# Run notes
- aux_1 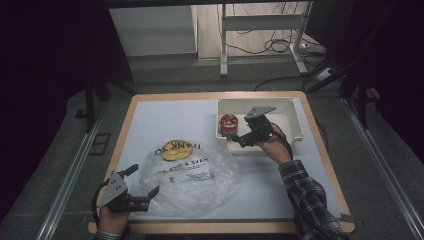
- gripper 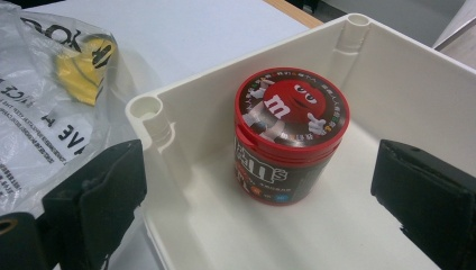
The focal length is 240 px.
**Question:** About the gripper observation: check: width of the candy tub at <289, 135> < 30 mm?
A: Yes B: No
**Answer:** B: No

